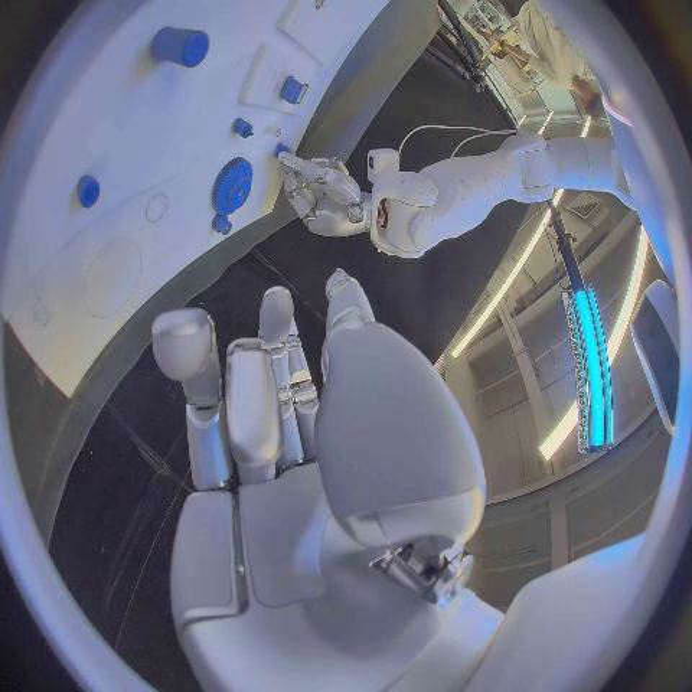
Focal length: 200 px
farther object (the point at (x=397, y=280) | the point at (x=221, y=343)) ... point at (x=397, y=280)
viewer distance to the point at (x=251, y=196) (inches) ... 10
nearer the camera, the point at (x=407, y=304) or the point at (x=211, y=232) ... point at (x=211, y=232)
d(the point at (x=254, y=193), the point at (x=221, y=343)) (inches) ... 21
